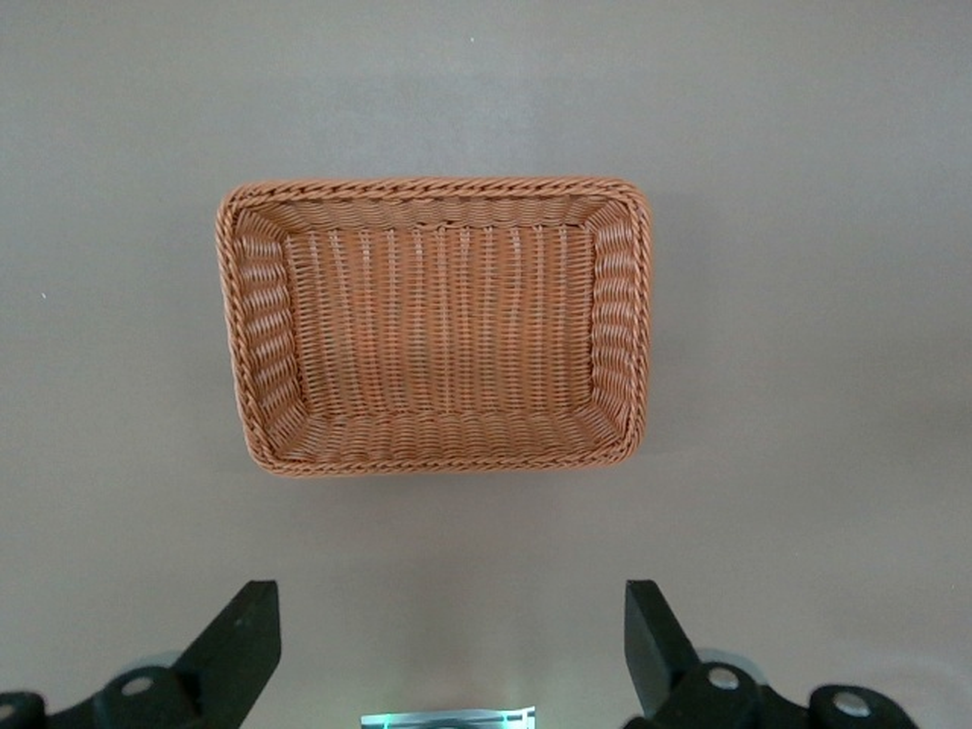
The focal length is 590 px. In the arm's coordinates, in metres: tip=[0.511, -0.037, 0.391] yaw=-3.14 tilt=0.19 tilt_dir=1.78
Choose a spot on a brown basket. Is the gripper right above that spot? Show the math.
Brown basket: pixel (427, 322)
Where the gripper would land: (461, 323)
Error right in the picture ≈ -0.031 m
Error up in the picture ≈ 0.002 m
Picture right, in the arm's axes = (cos(yaw), sin(yaw)) = (cos(-3.14), sin(-3.14)) = (-1.000, -0.002)
Picture up, in the arm's axes = (-sin(yaw), cos(yaw)) = (0.002, -1.000)
Move = error right × picture right + error up × picture up = -0.031 × (-1.000, -0.002) + 0.002 × (0.002, -1.000) = (0.031, -0.002) m
Goal = tip + move = (0.511, -0.037) + (0.031, -0.002) = (0.542, -0.039) m
Distance to move = √(0.031² + (-0.002)²) = 0.031 m
Lined up (within 0.02 m)? 0.031 ≥ 0.02, so no
